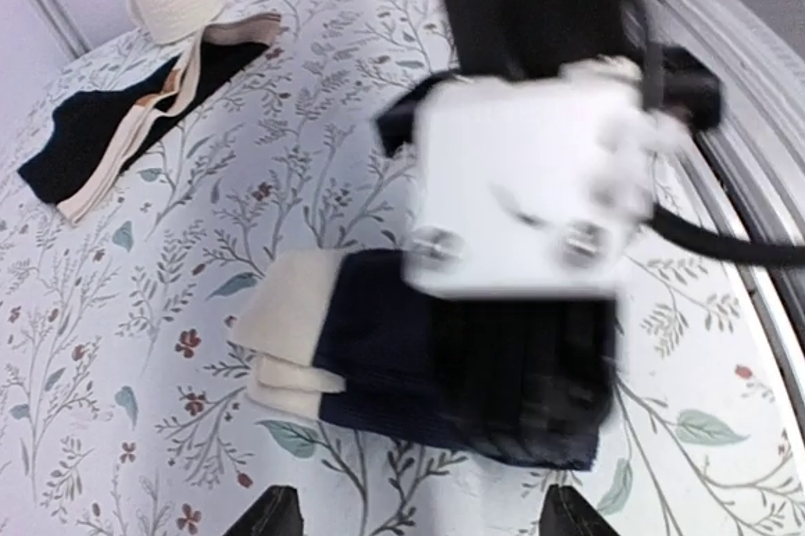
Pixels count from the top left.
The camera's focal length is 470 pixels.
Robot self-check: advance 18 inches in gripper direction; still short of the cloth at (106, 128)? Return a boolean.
false
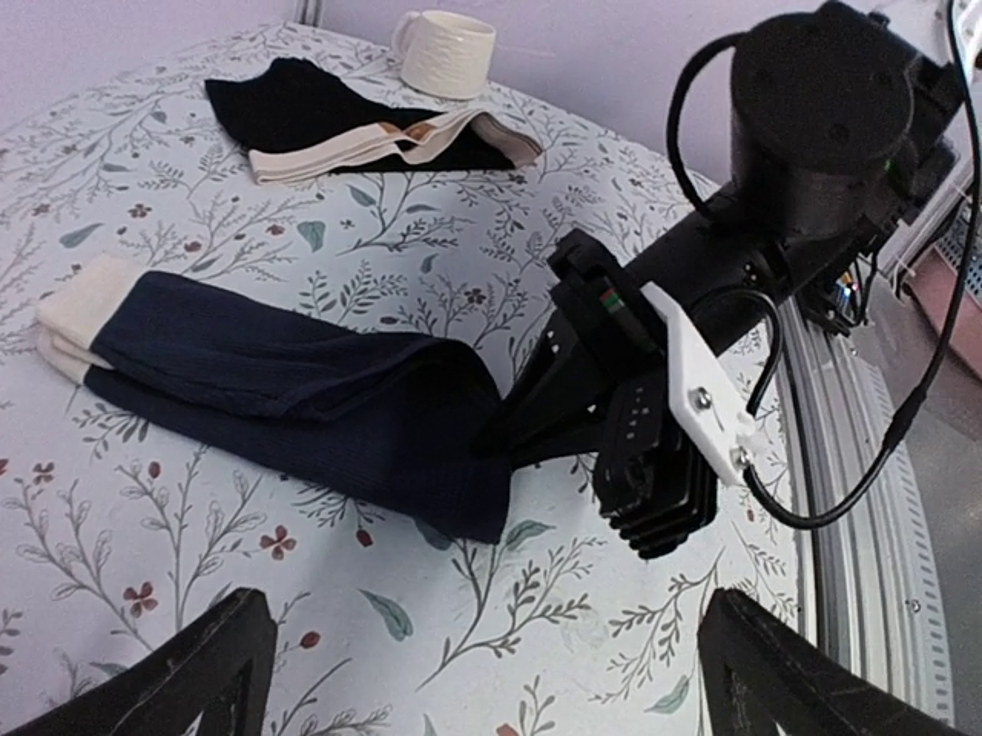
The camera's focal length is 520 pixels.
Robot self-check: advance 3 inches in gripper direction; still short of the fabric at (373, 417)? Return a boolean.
true
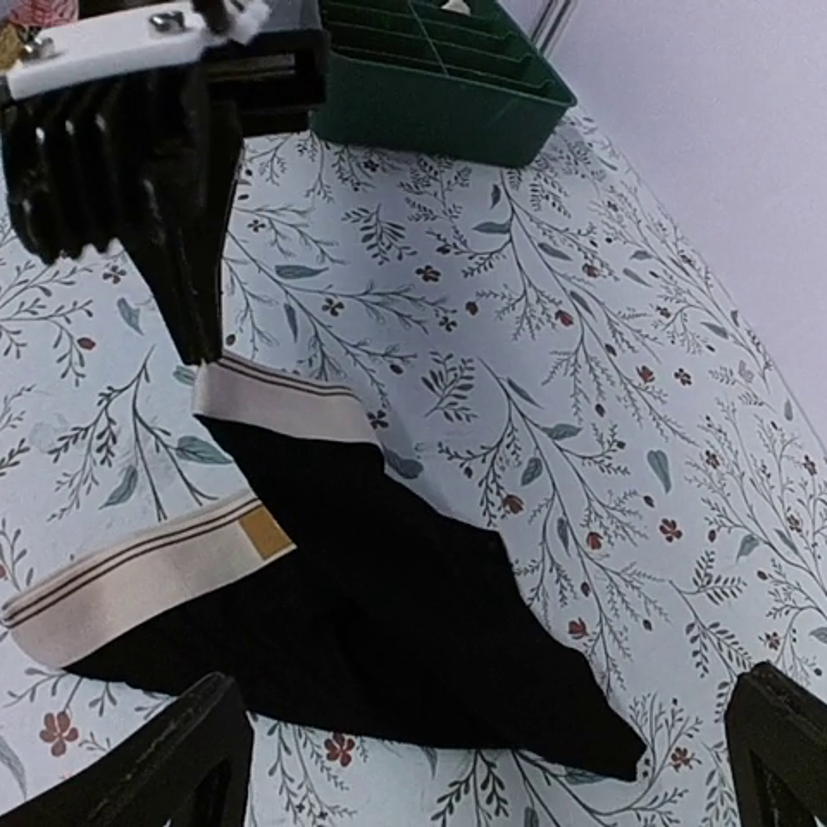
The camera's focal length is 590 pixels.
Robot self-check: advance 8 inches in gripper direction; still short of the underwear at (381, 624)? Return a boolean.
false
